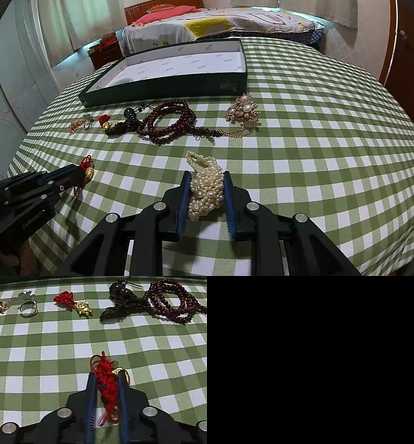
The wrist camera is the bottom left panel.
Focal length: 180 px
Along the viewing direction, how far away is the spot at pixel column 127, row 415?
a. 17.6 cm
b. 8.3 cm
Answer: b
Which is closer to where the photo was taken from, the red knotted charm seen at column 105, row 368 or the black corded pendant seen at column 120, row 303?
a. the black corded pendant
b. the red knotted charm
Answer: b
What's the camera depth reading for the spot at pixel column 187, row 402?
a. 7.6 cm
b. 13.1 cm
Answer: b
What distance separates the spot at pixel column 166, row 329 from the camera?
a. 17.0 cm
b. 32.6 cm
Answer: a
What's the camera depth reading for the spot at pixel column 127, row 355?
a. 8.0 cm
b. 15.1 cm
c. 28.6 cm
d. 4.3 cm
Answer: b
In terms of distance to the camera, which is greater: the spot at pixel column 141, row 439 or the spot at pixel column 52, row 395?
a. the spot at pixel column 52, row 395
b. the spot at pixel column 141, row 439
Answer: a
What's the distance to the spot at pixel column 161, row 413 from the camera position?
a. 7.9 cm
b. 13.9 cm
Answer: a
